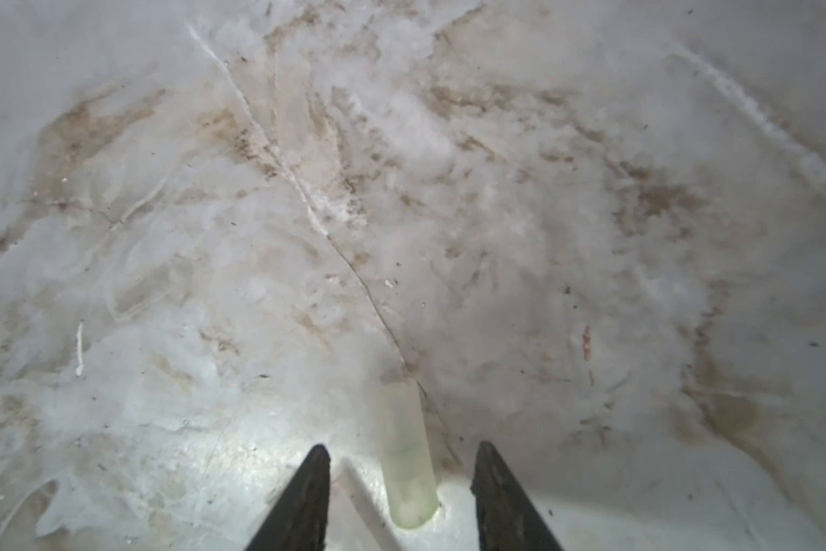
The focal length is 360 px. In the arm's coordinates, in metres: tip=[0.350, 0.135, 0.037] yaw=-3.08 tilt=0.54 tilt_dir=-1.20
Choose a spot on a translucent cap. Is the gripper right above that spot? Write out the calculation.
Translucent cap: pixel (406, 457)
Where the gripper would land: (410, 429)
Gap right in the picture ≈ -0.001 m
Gap up in the picture ≈ -0.008 m
Picture right, in the arm's axes = (cos(yaw), sin(yaw)) = (cos(-3.08), sin(-3.08)) = (-0.998, -0.062)
Picture up, in the arm's axes = (-sin(yaw), cos(yaw)) = (0.062, -0.998)
Move = gap right × picture right + gap up × picture up = -0.001 × (-0.998, -0.062) + (-0.008) × (0.062, -0.998) = (0.001, 0.008) m
Target = tip + move = (0.350, 0.135) + (0.001, 0.008) = (0.351, 0.143) m
Distance to move = √(0.001² + 0.008²) = 0.008 m
Lined up (within 0.02 m)? 0.008 < 0.02, so yes
